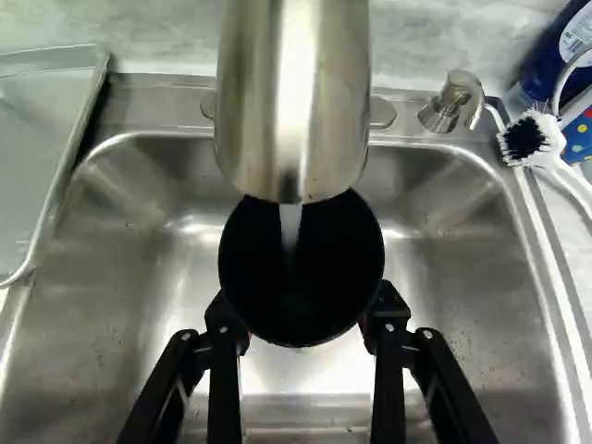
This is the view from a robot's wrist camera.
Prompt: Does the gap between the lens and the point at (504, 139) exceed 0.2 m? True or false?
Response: True.

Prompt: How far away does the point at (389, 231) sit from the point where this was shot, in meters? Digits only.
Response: 0.458

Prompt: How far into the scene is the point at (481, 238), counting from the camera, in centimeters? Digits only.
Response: 31.3

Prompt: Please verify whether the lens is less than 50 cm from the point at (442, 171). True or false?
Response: True.

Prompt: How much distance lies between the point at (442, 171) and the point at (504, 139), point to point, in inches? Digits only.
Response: 3.1

